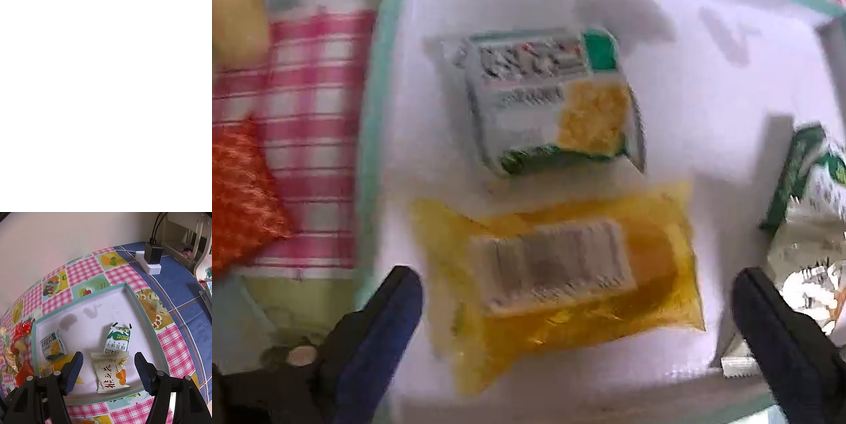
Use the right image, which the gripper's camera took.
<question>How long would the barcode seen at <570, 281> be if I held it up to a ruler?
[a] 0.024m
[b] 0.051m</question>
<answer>b</answer>
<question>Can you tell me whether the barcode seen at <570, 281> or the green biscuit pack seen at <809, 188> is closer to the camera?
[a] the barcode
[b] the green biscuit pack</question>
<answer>a</answer>
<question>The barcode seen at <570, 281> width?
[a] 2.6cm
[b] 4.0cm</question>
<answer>a</answer>
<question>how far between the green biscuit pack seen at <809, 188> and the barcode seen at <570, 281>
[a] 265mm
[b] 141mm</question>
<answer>b</answer>
